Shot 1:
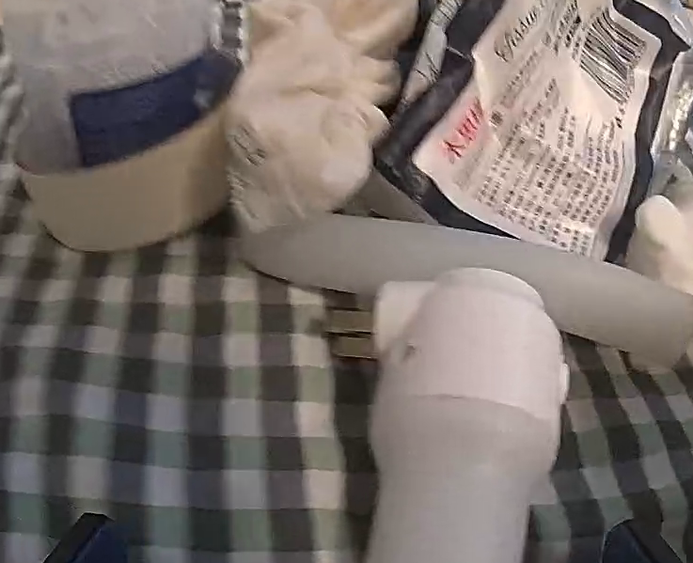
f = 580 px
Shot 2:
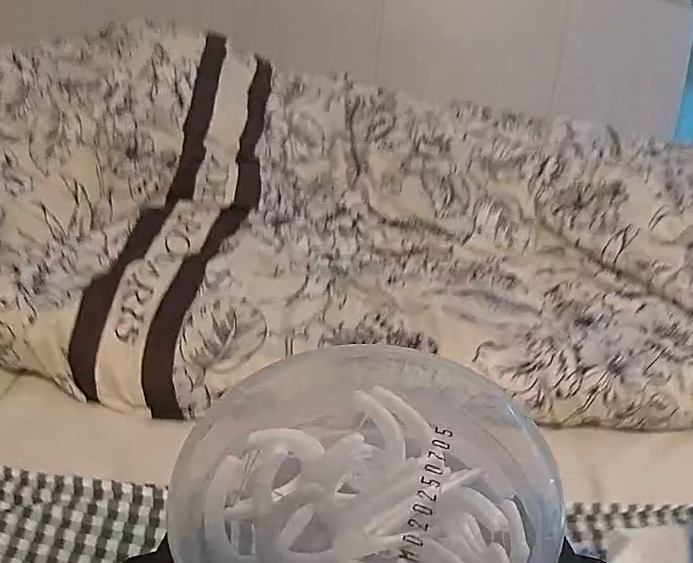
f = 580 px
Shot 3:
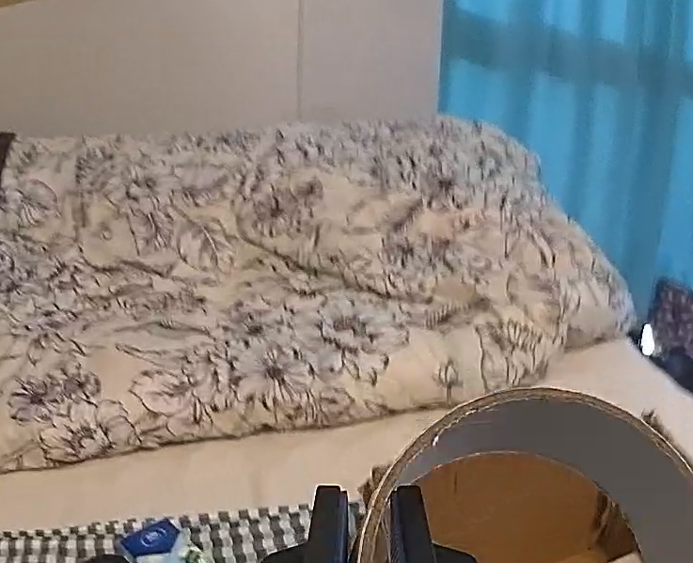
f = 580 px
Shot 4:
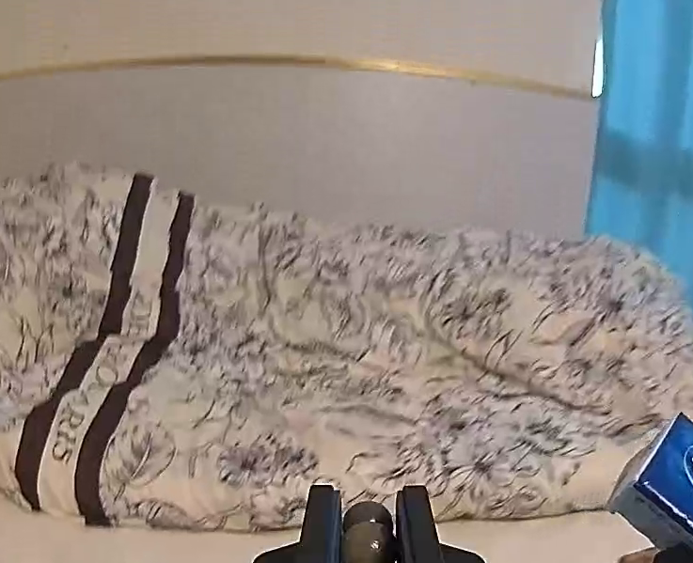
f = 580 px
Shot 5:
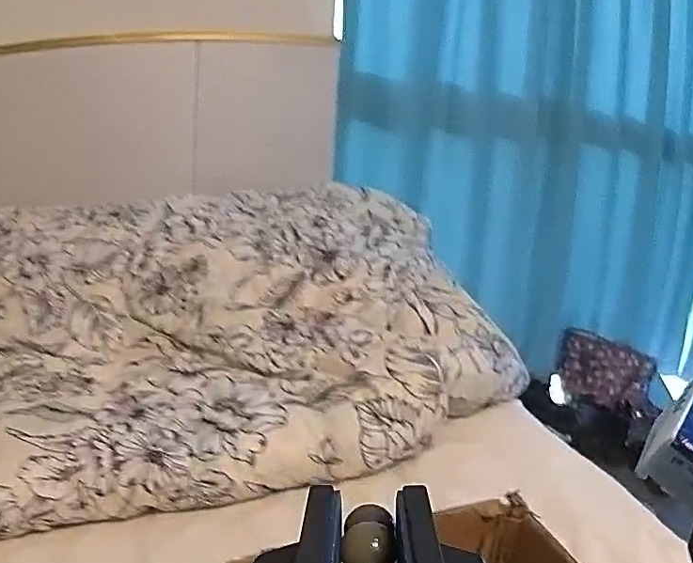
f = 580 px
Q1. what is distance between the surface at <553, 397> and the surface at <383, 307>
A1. 139.6 centimetres

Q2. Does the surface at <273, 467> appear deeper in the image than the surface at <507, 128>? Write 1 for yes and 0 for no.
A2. 0

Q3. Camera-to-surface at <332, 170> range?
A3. 142.2 centimetres

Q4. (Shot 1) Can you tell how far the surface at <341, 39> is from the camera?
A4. 14.2 centimetres

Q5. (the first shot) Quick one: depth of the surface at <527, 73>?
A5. 15.7 centimetres

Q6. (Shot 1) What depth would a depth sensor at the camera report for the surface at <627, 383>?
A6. 15.9 centimetres

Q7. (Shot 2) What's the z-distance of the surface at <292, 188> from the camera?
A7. 87.0 centimetres

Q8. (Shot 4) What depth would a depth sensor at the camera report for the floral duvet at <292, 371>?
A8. 85.7 centimetres

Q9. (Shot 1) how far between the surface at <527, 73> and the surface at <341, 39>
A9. 5.6 centimetres

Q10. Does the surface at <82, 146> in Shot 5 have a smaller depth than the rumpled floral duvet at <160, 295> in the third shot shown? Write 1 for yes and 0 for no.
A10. 0

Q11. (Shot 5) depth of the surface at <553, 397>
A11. 196.4 centimetres

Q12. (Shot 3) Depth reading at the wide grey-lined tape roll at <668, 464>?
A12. 12.8 centimetres

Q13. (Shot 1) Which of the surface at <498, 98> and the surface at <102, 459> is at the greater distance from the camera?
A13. the surface at <498, 98>

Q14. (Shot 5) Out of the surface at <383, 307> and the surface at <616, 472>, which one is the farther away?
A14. the surface at <616, 472>

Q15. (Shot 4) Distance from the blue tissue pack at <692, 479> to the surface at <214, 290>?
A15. 92.0 centimetres

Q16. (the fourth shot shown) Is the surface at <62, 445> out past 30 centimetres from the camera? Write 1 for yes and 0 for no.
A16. 1

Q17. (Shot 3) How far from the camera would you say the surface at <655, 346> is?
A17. 184.0 centimetres

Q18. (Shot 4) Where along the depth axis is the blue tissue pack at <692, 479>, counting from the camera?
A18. 15.2 centimetres

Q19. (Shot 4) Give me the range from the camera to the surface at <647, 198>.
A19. 145.6 centimetres

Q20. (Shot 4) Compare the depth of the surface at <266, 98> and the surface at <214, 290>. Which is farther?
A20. the surface at <266, 98>

